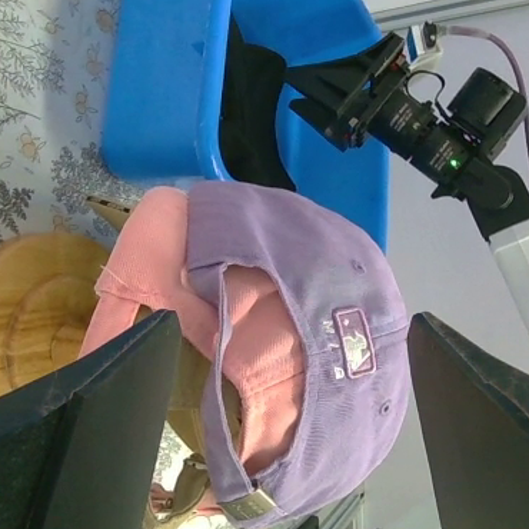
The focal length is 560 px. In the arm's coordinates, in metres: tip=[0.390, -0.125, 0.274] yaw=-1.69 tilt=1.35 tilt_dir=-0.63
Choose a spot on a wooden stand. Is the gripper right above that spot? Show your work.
Wooden stand: at (13, 316)
Where the gripper would land: left of the image
Gap right in the image ~ 0.103 m
Gap up in the image ~ 0.005 m
Image right, in the arm's axes = (cos(yaw), sin(yaw)) = (cos(-1.69), sin(-1.69)) = (-0.119, -0.993)
Image up, in the arm's axes = (-sin(yaw), cos(yaw)) = (0.993, -0.119)
Move = gap right * image right + gap up * image up = 0.103 * (-0.119, -0.993) + 0.005 * (0.993, -0.119) = (-0.007, -0.103) m
Goal = tip + move = (0.390, -0.125) + (-0.007, -0.103) = (0.383, -0.228) m
Length of the move = sqrt((-0.007)**2 + (-0.103)**2) = 0.103 m
Lined up (within 0.02 m)? 0.103 >= 0.02, so no
